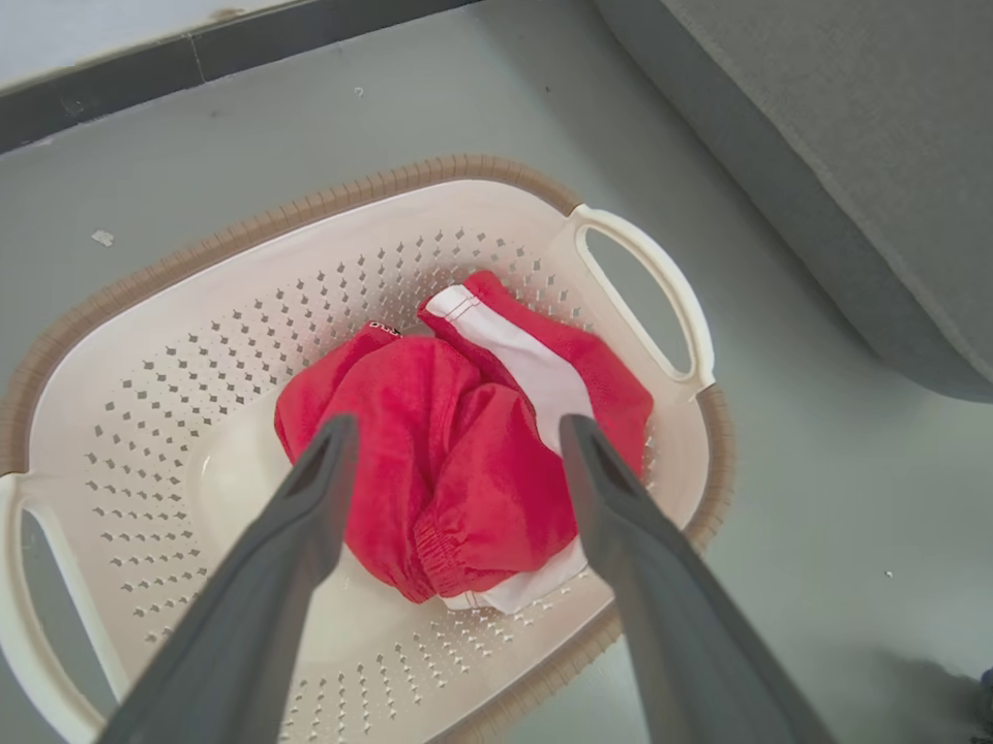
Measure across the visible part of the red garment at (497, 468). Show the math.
True size ~ 14.5 cm
Opposite edges: (407, 337), (556, 553)
Size in the image = sqrt((556 - 407)**2 + (553 - 337)**2) = 262 px
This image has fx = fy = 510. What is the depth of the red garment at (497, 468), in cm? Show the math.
Depth = focal length * true size / size in the image = 510 * 14.5 / 262 = 28.2 cm
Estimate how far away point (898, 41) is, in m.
0.29
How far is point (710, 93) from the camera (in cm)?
41.4
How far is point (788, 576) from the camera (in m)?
0.39
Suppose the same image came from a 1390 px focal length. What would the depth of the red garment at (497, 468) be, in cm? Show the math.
Depth = focal length * true size / size in the image = 1390 * 14.5 / 262 = 76.9 cm
